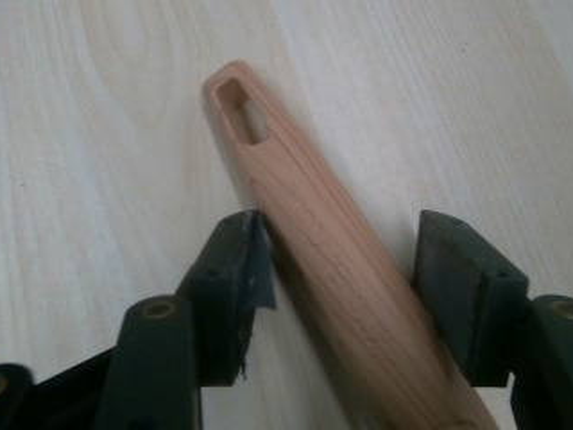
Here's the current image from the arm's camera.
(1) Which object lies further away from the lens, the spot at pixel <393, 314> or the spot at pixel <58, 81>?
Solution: spot at pixel <58, 81>
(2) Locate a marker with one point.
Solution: no marker visible
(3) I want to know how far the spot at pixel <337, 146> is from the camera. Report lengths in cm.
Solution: 11.8
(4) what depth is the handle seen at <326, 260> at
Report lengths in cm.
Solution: 9.7
